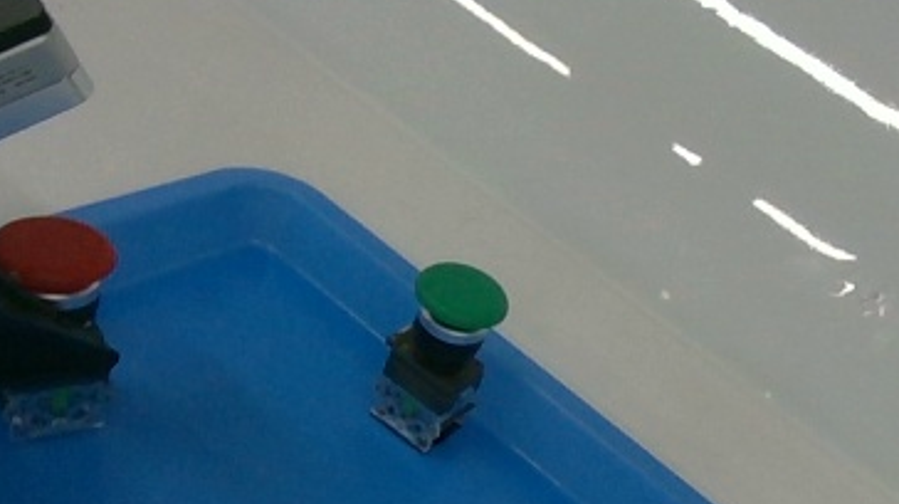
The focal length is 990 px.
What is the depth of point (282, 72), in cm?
62.3
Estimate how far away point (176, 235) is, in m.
0.442
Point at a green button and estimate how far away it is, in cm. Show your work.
Position in the image: (460, 295)
Edge pixels: (419, 276), (503, 318)
Apparent size = √((503 - 419)² + (318 - 276)²) = 94 px
Actual size ≈ 3.7 cm
Distance = focal length · actual size / apparent size = 990 · 3.7 / 94 = 39.0 cm
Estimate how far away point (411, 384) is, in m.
0.406
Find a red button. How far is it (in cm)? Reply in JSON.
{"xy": [53, 258], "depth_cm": 31.9}
